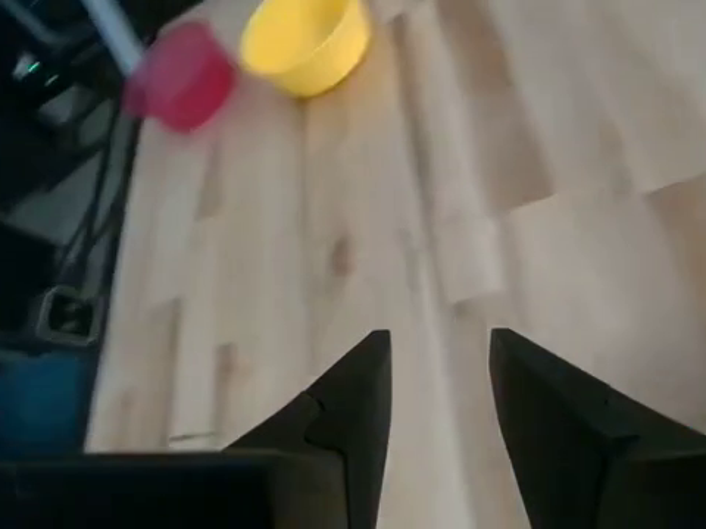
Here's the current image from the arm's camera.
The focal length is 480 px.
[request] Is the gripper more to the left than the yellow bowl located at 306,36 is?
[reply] No
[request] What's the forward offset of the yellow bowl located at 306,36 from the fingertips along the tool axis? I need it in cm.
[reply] About 42.0 centimetres
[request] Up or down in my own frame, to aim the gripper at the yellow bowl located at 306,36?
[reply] Up
